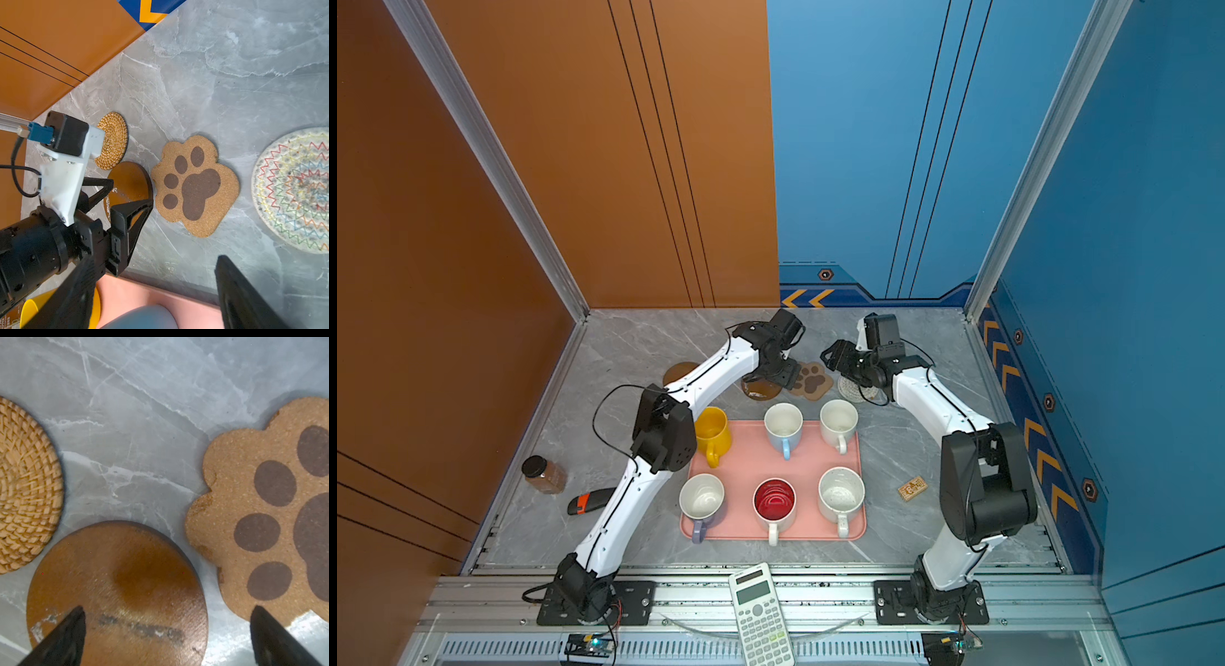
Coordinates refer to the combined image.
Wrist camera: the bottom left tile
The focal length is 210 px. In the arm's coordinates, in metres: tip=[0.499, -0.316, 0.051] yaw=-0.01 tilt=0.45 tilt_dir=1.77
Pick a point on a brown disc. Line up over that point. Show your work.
Brown disc: at (117, 575)
Where the gripper would land: (170, 597)
Offset right in the picture ≈ -0.030 m
Offset up in the picture ≈ 0.011 m
Picture right, in the arm's axes = (cos(yaw), sin(yaw)) = (cos(-0.01), sin(-0.01)) = (1.000, -0.010)
Picture up, in the arm's axes = (-sin(yaw), cos(yaw)) = (0.010, 1.000)
Move = offset right × picture right + offset up × picture up = -0.030 × (1.000, -0.010) + 0.011 × (0.010, 1.000) = (-0.030, 0.011) m
New position = tip + move = (0.499, -0.316) + (-0.030, 0.011) = (0.469, -0.305) m
Distance to move = √((-0.030)² + 0.011²) = 0.032 m
Already lined up (within 0.02 m)? 0.032 ≥ 0.02, so no
